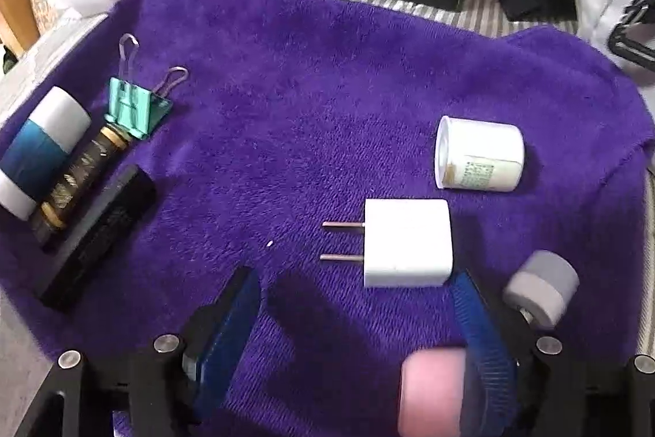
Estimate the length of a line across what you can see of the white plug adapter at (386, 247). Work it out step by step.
Real size ≈ 3.0 cm
Opposite edges: (386, 199), (386, 287)
Apparent size = 287 − 199 = 88 px
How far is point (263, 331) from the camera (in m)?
0.12
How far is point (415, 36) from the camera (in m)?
0.16
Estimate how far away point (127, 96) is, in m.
0.16
